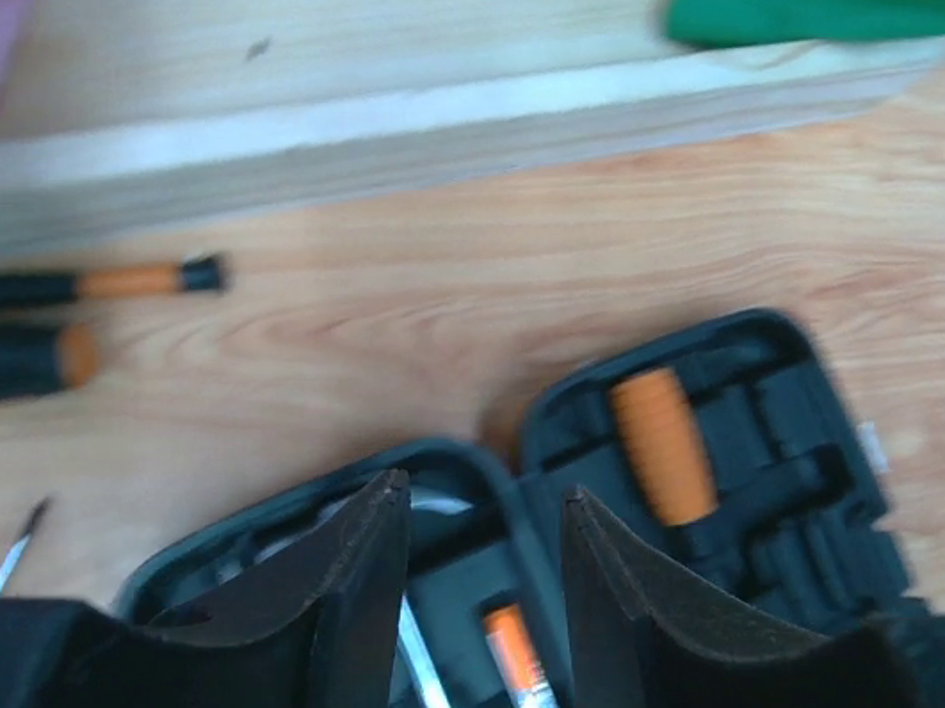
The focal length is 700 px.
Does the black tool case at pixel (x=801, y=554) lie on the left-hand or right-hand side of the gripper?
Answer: right
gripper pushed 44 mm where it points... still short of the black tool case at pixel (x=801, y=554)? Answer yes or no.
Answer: yes
